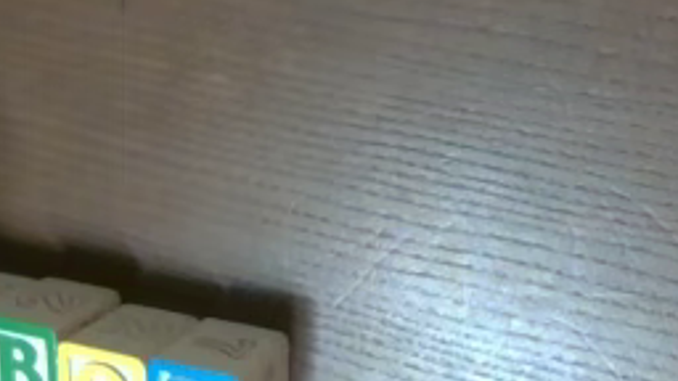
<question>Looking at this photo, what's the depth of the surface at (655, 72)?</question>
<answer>Depth: 0.207 meters.</answer>
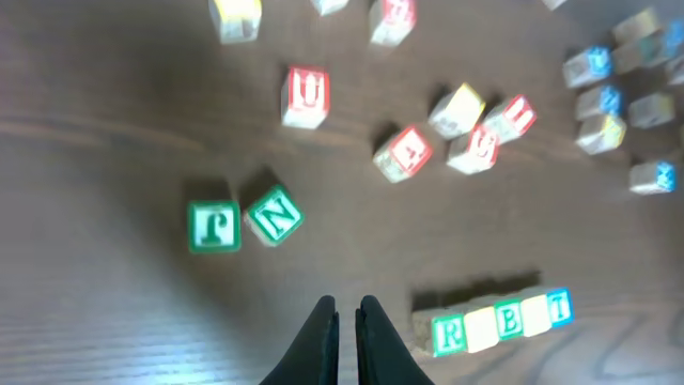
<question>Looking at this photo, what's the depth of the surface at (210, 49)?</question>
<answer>Depth: 0.265 meters.</answer>
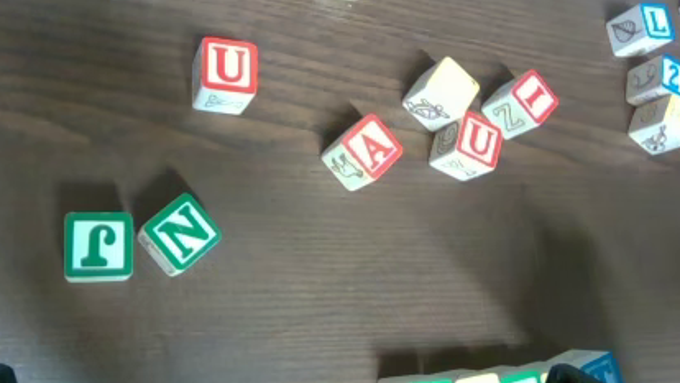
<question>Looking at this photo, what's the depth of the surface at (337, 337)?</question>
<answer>Depth: 0.309 meters.</answer>
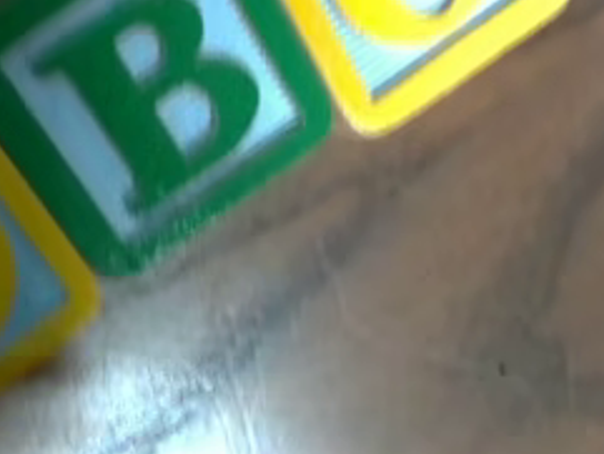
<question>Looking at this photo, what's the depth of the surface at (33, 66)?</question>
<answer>Depth: 0.074 meters.</answer>
